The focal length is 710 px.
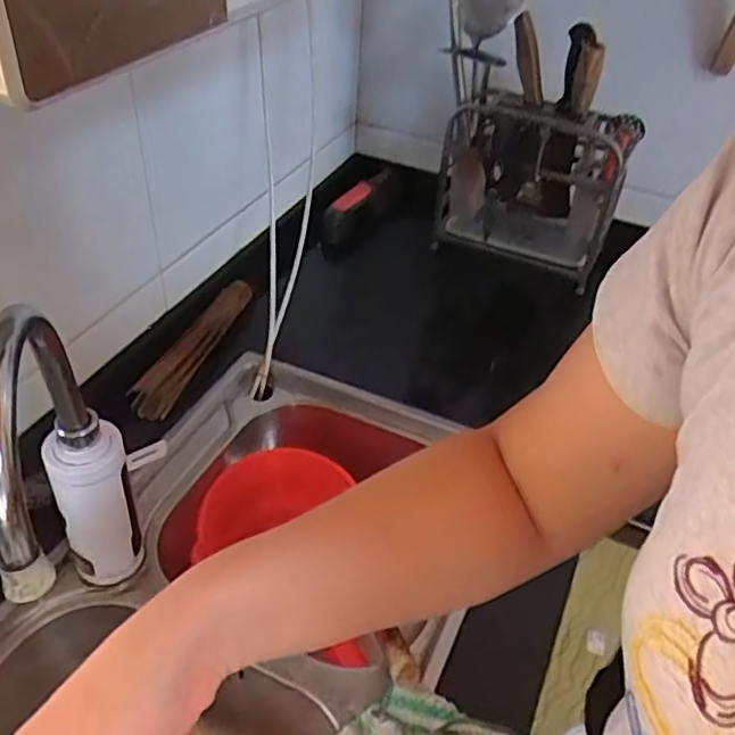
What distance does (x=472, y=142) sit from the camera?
1.060 metres

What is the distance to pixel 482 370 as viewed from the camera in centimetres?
151.3

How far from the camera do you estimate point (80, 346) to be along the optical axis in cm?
82.3

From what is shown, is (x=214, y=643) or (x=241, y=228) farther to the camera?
(x=241, y=228)

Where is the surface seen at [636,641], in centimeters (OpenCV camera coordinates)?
(10.4, 10.6, 27.6)

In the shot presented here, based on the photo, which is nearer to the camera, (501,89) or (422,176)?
(501,89)

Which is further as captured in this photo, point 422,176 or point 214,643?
point 422,176

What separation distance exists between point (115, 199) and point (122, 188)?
1.6 cm

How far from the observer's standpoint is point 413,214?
4.288 feet

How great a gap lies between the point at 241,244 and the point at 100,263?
0.294 meters

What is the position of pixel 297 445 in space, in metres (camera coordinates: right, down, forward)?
(-0.087, 0.096, 0.882)

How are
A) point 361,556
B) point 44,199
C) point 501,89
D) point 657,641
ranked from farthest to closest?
point 501,89, point 44,199, point 361,556, point 657,641

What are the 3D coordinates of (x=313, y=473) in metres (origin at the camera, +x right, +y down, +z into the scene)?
(-0.071, 0.140, 0.937)

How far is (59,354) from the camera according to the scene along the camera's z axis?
51.8 centimetres

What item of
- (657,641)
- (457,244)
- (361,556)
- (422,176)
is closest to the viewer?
(657,641)

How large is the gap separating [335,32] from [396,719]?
892 mm

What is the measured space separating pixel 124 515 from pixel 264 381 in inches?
12.42

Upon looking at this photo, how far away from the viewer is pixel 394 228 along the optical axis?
1.297 metres

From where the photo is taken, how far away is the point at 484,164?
1.063m

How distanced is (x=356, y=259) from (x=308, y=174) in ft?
0.605

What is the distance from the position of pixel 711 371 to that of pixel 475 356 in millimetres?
1230

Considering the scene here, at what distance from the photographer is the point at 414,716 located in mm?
599

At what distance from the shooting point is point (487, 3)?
976 millimetres
